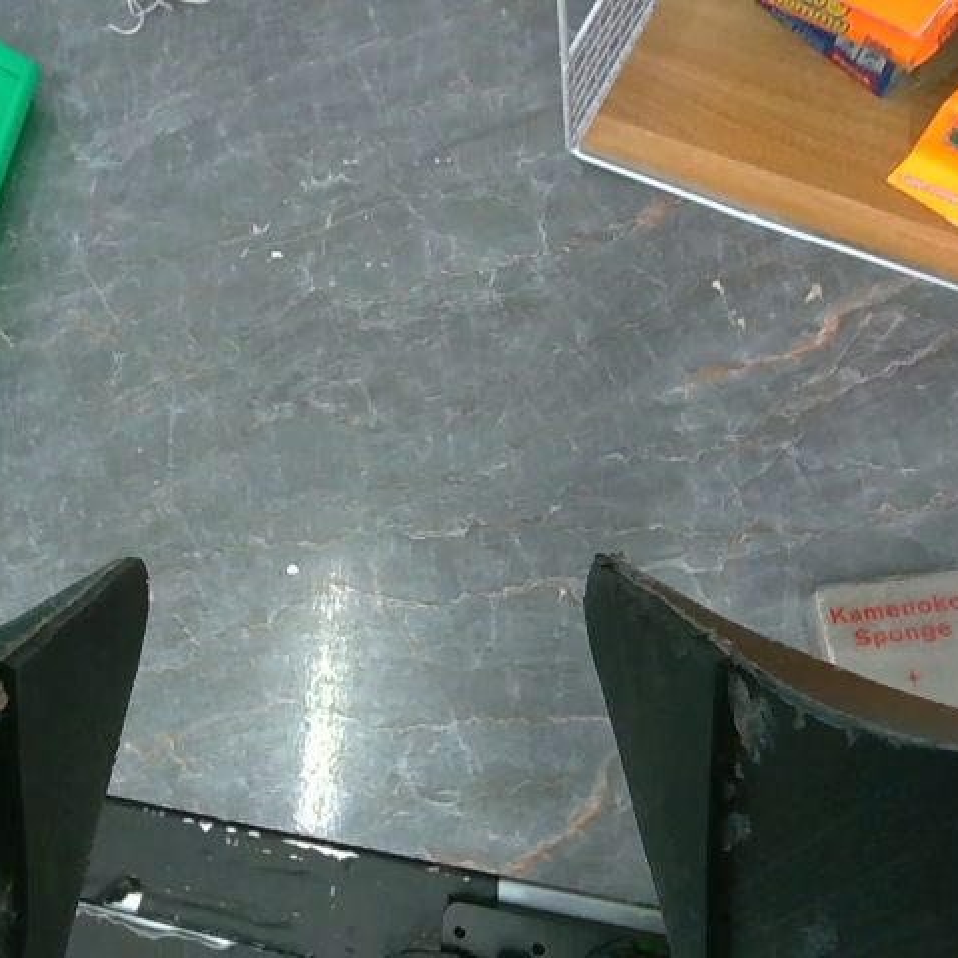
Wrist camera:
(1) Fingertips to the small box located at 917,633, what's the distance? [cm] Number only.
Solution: 32.0
